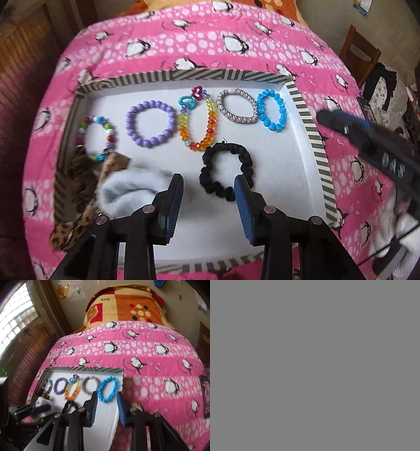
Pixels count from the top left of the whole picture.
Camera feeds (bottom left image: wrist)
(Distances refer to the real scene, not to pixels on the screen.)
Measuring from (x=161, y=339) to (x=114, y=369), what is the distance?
0.238 m

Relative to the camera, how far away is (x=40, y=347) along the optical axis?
448 mm

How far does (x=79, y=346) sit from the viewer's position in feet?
1.137

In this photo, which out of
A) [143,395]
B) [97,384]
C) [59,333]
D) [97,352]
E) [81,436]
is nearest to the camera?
[81,436]

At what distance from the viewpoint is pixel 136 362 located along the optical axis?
235 mm

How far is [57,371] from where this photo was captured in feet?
0.948

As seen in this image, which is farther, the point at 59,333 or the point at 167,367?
the point at 59,333

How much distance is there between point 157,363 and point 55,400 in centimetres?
35.2

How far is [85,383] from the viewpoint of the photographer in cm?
23.5

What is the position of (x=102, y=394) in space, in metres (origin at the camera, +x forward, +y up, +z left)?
(0.203, -0.054, 0.008)

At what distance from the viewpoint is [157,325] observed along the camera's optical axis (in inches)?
10.63

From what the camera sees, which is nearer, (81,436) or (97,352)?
(81,436)

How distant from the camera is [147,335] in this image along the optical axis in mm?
266

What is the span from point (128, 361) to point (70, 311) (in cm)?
71.5

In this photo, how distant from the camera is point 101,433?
14.7 cm

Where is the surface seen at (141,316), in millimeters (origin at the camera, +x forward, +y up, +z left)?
(308, 288, -180)

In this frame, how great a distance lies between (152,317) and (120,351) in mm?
281
